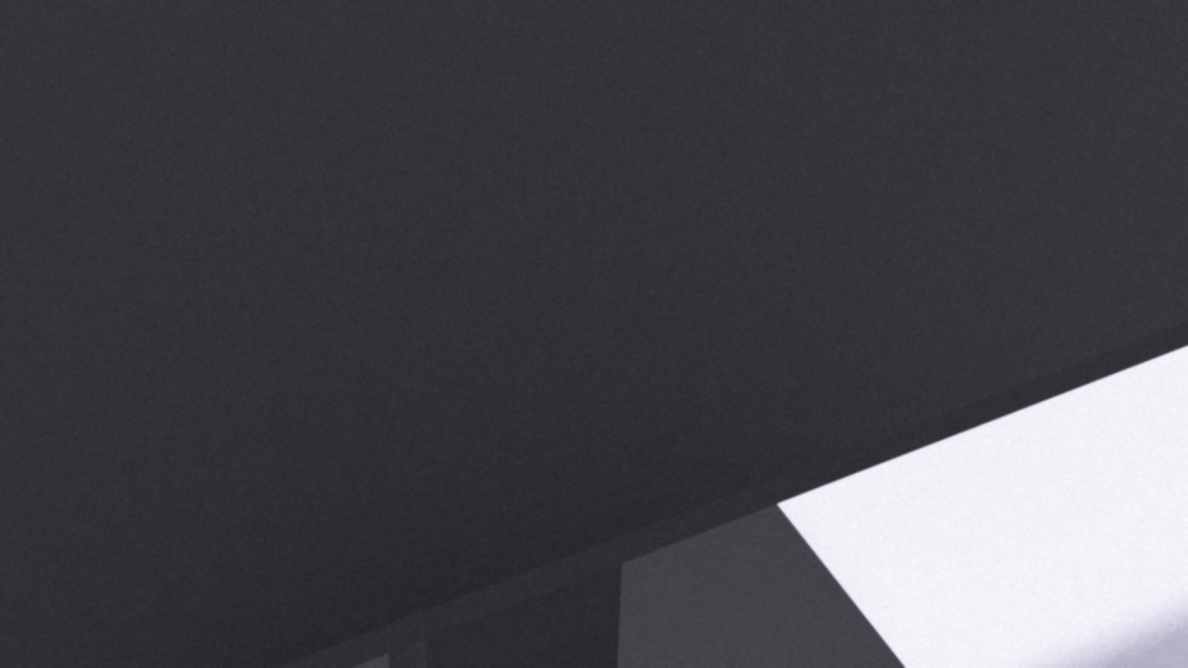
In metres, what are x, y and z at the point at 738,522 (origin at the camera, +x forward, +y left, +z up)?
(0.730, -0.042, -0.056)

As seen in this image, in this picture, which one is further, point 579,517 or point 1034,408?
point 1034,408

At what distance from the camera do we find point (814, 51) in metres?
0.531

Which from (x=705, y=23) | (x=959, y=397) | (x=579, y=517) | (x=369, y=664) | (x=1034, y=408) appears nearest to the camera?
(x=705, y=23)

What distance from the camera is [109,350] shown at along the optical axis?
1.600 ft

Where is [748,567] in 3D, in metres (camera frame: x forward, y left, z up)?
(0.718, -0.045, -0.068)

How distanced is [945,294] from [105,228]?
0.745 feet

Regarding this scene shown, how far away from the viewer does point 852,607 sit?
2.321ft

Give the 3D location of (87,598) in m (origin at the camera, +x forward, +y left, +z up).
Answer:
(0.529, 0.108, -0.057)

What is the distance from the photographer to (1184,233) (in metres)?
0.641

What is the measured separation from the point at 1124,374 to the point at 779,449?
0.717 feet

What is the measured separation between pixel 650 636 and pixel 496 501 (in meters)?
0.137

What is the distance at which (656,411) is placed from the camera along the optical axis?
58.3 centimetres

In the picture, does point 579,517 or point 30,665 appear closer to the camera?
point 30,665

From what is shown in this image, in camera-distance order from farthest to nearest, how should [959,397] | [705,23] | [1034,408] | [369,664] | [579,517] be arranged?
[1034,408] → [369,664] → [959,397] → [579,517] → [705,23]

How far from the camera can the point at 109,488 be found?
51.2 cm

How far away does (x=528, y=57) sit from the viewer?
1.615 ft

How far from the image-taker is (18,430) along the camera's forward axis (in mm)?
489

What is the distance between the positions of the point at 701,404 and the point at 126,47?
194 millimetres

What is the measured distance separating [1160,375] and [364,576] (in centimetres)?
32.8

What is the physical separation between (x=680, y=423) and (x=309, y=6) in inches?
6.76

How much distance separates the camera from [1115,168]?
0.609m

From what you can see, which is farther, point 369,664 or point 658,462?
point 369,664
